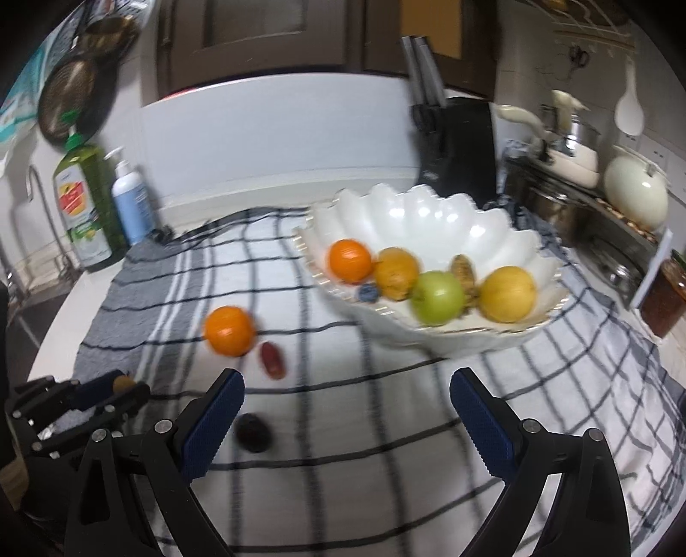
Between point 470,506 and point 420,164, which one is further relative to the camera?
point 420,164

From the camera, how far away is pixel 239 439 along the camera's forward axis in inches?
5.74

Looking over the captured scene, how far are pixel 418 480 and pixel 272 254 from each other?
11.82 inches

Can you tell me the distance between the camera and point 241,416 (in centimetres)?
15.6

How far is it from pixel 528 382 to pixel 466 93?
63.1cm

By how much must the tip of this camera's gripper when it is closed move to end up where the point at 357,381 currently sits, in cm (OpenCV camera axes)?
(0.8, 3.1, 7.1)

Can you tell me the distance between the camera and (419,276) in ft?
0.75

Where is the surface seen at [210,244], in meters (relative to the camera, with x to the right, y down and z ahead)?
(-0.205, -0.075, 0.358)

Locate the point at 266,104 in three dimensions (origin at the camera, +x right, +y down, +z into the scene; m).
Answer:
(-0.134, -0.320, 0.346)

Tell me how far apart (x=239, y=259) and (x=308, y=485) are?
0.924ft

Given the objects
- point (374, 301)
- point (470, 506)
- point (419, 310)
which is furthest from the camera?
point (374, 301)

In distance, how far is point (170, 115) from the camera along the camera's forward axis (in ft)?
0.98

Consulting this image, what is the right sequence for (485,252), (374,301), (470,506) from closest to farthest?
1. (470,506)
2. (374,301)
3. (485,252)

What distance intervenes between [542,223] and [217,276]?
0.55 metres

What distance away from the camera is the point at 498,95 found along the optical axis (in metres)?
0.45

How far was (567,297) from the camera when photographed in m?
0.17

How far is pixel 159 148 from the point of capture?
1.076 ft

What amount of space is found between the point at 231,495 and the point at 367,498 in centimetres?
8.9

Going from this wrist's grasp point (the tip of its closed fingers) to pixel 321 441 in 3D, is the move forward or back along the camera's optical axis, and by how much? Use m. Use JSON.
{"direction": "forward", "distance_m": 0.032}

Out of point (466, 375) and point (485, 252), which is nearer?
point (466, 375)

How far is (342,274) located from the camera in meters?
0.26

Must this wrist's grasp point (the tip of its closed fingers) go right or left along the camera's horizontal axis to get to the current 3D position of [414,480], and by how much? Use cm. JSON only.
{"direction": "right", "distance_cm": 4.4}

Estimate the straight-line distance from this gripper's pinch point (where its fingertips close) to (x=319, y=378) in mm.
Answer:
82

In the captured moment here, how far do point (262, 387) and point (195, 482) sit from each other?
0.10 meters

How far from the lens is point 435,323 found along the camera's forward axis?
220 mm

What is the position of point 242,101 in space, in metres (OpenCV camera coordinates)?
(-0.173, -0.322, 0.330)

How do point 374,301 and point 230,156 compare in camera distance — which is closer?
point 374,301
